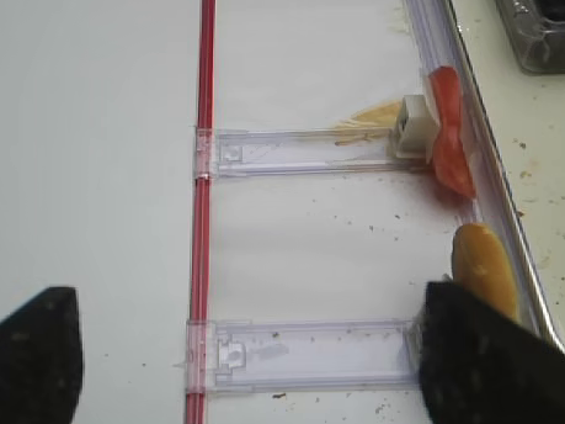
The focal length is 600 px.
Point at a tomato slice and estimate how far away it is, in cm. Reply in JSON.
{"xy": [449, 163], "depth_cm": 35.7}
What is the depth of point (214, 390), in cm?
32.4
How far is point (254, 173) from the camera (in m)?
0.40
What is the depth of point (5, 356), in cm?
8.8
